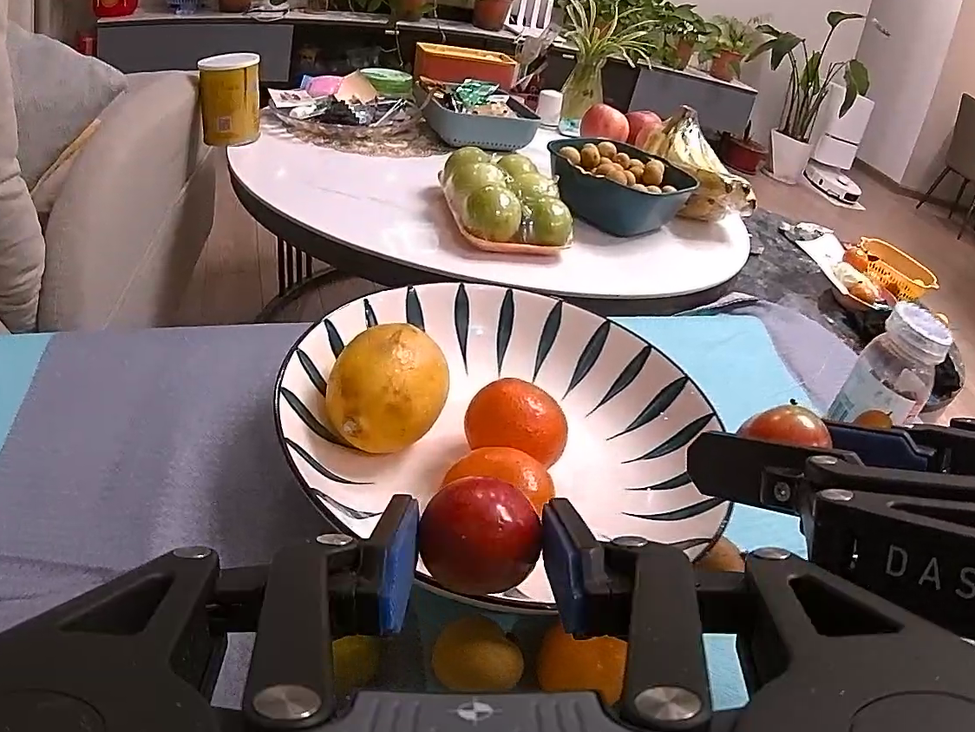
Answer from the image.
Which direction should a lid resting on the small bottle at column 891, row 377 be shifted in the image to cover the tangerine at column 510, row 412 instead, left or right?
left
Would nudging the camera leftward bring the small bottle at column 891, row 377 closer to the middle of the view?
no
